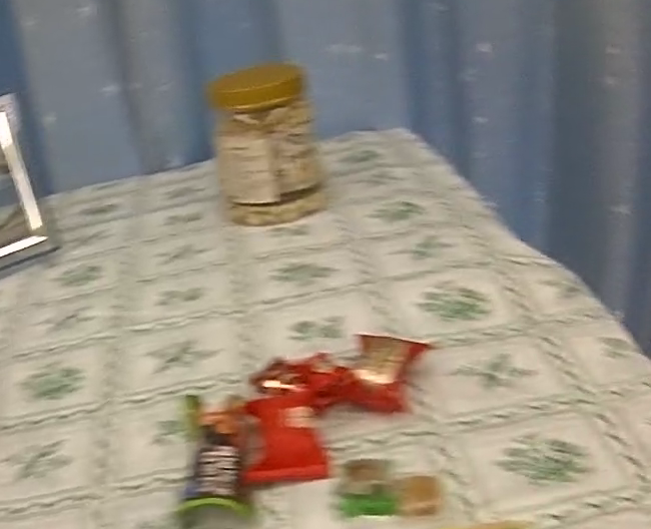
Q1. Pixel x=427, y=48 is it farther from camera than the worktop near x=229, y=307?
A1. yes

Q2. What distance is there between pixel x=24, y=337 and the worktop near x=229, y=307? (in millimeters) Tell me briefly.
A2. Best guess: 177 millimeters.

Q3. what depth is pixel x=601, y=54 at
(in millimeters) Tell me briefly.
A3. Roughly 966 millimeters from the viewpoint.

